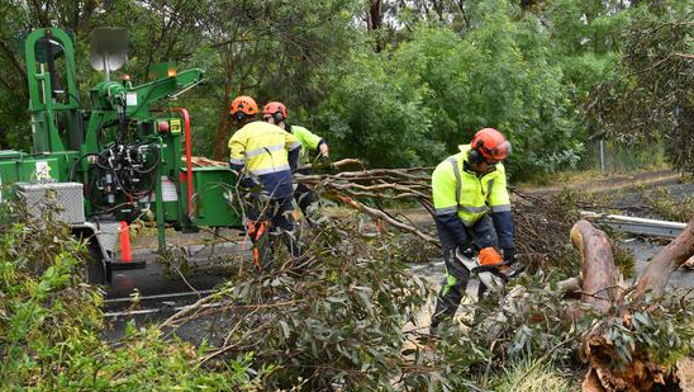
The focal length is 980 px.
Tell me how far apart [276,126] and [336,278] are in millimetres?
4666

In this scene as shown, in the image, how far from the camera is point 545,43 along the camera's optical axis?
21.8m

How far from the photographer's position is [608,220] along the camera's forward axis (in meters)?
9.83

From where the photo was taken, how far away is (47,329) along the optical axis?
4.71 meters

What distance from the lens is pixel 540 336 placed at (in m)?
5.70

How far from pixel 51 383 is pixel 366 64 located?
520 inches

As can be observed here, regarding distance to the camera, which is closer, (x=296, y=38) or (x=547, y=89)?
(x=296, y=38)

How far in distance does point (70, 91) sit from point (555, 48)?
51.1 feet

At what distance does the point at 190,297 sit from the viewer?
32.2ft

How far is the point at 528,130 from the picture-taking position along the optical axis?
18.9m

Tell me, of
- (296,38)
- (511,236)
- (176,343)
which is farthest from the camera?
(296,38)

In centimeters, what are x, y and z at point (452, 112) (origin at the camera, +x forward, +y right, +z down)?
(1774, 193, -152)

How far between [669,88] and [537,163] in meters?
10.1

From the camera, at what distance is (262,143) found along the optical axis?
9203 mm

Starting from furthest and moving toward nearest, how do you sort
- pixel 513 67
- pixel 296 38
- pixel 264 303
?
pixel 513 67, pixel 296 38, pixel 264 303

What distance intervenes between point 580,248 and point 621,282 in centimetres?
46

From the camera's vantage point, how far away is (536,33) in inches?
804

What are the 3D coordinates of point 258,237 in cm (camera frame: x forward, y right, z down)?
(581, -52, 25)

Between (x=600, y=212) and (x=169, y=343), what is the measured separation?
657cm

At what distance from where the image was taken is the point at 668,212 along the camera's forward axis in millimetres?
12516

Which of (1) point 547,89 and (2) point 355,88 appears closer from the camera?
(2) point 355,88

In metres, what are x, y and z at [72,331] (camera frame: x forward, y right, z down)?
(4.67, -1.30, 0.64)

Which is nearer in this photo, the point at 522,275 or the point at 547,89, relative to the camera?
the point at 522,275
